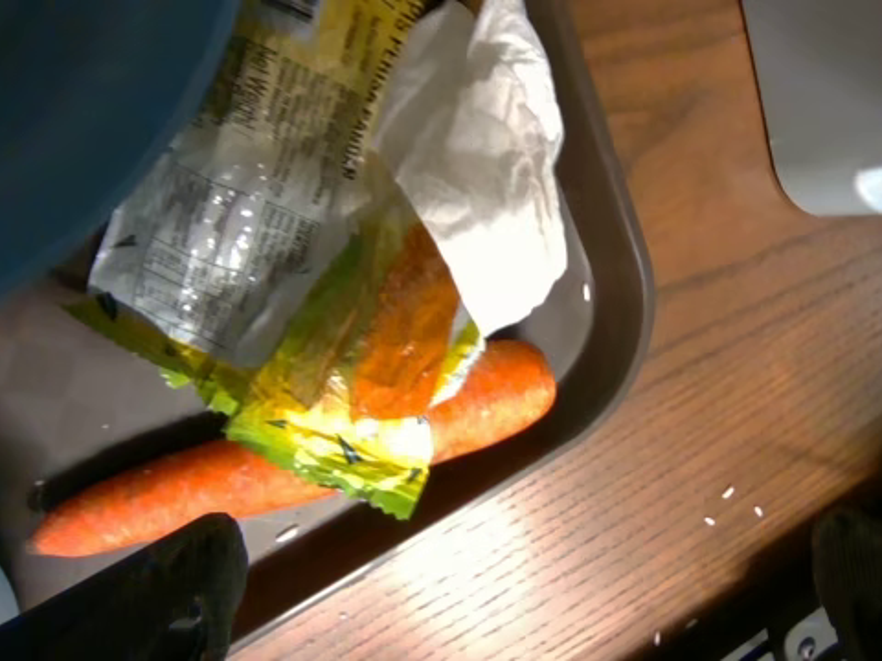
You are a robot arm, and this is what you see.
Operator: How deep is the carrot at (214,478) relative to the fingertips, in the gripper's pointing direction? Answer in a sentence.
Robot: In the gripper's forward direction, the gap from the tips to the carrot at (214,478) measures 45 millimeters.
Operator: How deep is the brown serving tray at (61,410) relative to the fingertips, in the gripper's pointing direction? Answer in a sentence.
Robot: In the gripper's forward direction, the gap from the tips to the brown serving tray at (61,410) measures 52 millimeters.
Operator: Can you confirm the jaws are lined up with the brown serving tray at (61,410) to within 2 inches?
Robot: no
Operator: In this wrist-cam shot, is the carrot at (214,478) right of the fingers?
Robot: no
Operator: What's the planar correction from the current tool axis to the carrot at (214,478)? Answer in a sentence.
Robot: To line the gripper up with the carrot at (214,478) in its own frame, it should move 77 millimeters left and 25 millimeters down.
